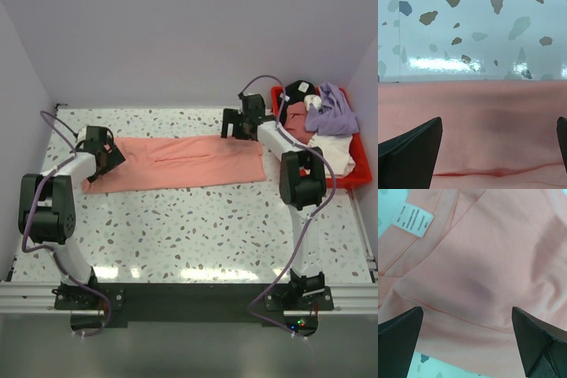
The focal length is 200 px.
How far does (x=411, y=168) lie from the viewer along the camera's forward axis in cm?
10.3

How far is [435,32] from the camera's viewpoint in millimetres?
192

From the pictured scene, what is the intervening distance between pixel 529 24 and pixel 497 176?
143mm

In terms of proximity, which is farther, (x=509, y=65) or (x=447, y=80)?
(x=447, y=80)

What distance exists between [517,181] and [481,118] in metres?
0.070

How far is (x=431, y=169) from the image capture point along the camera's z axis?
0.131 m

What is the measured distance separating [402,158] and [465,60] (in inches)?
4.40

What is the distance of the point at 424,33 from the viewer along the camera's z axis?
0.195 metres

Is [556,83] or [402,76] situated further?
[402,76]

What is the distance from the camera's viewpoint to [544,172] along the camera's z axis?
174 millimetres

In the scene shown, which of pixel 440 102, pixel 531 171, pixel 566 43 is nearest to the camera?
pixel 566 43

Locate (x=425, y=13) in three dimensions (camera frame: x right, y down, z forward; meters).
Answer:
(-0.043, -0.075, 0.193)

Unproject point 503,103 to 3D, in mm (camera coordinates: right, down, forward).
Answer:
(29, 8, 178)

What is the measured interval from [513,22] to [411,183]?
14.0 centimetres

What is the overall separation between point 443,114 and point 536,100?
0.090 m

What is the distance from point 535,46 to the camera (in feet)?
0.537

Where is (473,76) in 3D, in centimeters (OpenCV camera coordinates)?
(0.2, -1.6, 18.5)

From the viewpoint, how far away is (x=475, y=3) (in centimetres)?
17.6

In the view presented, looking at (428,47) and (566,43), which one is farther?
(428,47)

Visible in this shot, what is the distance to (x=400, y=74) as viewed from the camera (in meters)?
0.210

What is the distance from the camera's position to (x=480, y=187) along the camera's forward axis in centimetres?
19.8

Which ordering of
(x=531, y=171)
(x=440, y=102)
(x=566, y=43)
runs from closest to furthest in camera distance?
(x=566, y=43), (x=531, y=171), (x=440, y=102)

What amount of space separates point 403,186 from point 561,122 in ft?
0.342
